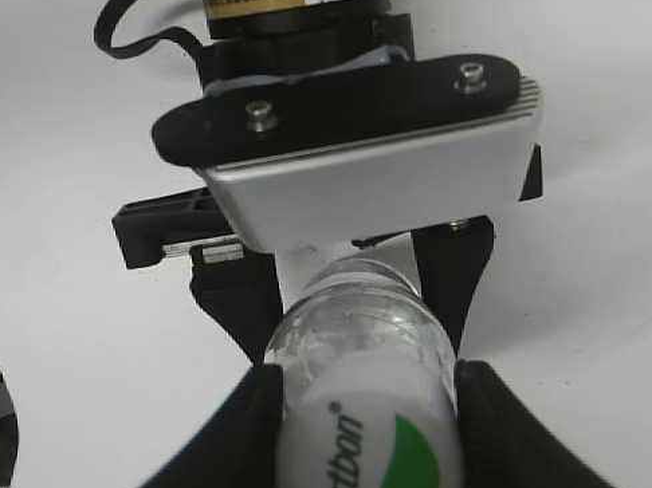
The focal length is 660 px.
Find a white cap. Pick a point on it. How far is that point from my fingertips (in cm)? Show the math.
Where the fingertips would meet: pixel (370, 416), depth ≈ 12.1 cm
White cap: pixel (369, 473), depth ≈ 10.1 cm
Forward = object depth - fingertip depth = 10.1 - 12.1 = -2.0 cm
Right of the fingertips ≈ 0.0 cm
Down from the fingertips ≈ 0.4 cm
Straight-line distance = √(forward² + right² + down²) = √((-2.0)² + 0.0² + 0.4²) = 2.0 cm
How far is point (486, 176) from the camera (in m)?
0.141
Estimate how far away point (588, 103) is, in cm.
28.2
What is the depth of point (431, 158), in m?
0.135
